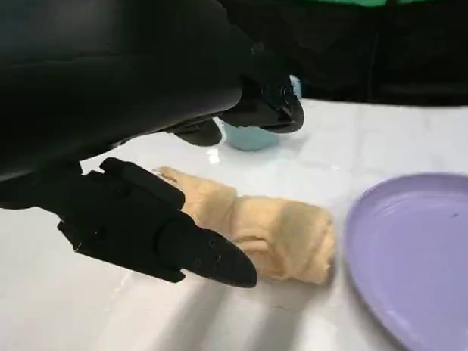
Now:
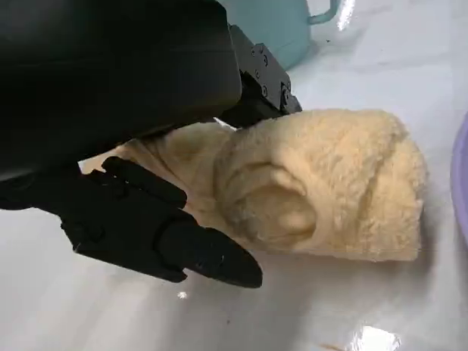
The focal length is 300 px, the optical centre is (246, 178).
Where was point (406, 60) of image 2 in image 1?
[331, 167]
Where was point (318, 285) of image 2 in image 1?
[271, 292]
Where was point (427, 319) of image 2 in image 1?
[327, 312]
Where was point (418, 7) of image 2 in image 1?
[341, 134]
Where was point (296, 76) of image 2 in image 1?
[262, 157]
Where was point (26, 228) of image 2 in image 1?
[7, 228]
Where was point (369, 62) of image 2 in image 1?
[310, 162]
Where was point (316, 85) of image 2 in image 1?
[275, 167]
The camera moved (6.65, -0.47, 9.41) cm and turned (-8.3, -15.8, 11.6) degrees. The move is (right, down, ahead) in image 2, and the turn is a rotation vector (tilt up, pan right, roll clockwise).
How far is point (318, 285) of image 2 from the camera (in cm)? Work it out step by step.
In image 1: (271, 292)
Lens distortion: small
Corrected for the turn = (271, 292) rotated by (8.3, 15.8, -11.6) degrees = (374, 235)
Shift in x = 374 - 318 = 56 px
Pixels from centre = 374 - 246 = 128 px
Depth = (focal length * move right - pixels from centre * move ahead) / shift = (300 * 6.65 - 128 * 9.41) / 56 = (1995 - 1204.48) / 56 = 790.52 / 56 = 14.1 cm
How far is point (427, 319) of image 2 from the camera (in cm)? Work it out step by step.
In image 1: (327, 312)
Lens distortion: small
Corrected for the turn = (327, 312) rotated by (8.3, 15.8, -11.6) degrees = (442, 248)
Shift in y = 248 - 319 = -71 px
Pixels from centre = 248 - 178 = 70 px
Depth = (focal length * move down - pixels from centre * move ahead) / shift = (300 * (-0.47) - 70 * 9.41) / (-71) = (-141 - 658.7) / (-71) = -799.7 / (-71) = 11.3 cm
